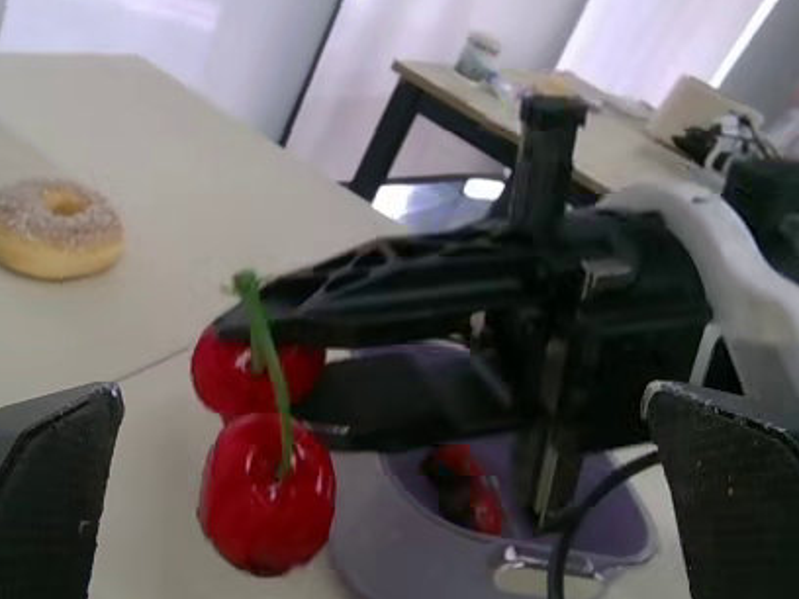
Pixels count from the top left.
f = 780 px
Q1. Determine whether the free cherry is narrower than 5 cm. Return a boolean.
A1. true

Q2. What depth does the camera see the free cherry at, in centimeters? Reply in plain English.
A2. The camera is separated from the free cherry by 13.6 cm.

